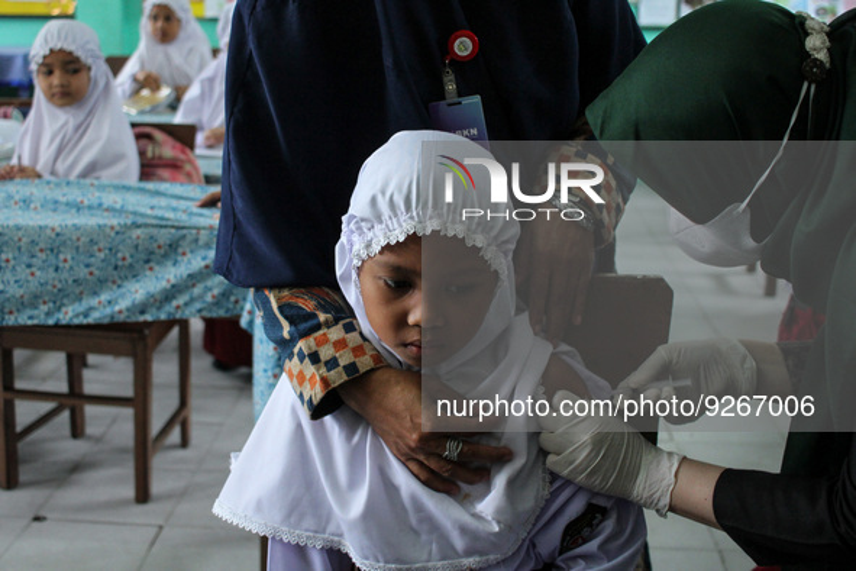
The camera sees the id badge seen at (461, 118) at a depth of 128.6 centimeters.
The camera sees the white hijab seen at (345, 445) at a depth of 126.2 centimeters.
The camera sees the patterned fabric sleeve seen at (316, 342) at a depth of 126.1 centimeters.
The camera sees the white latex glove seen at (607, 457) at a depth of 122.2 centimeters.
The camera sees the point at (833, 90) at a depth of 111.6 centimeters.
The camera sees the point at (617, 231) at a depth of 134.4 centimeters.
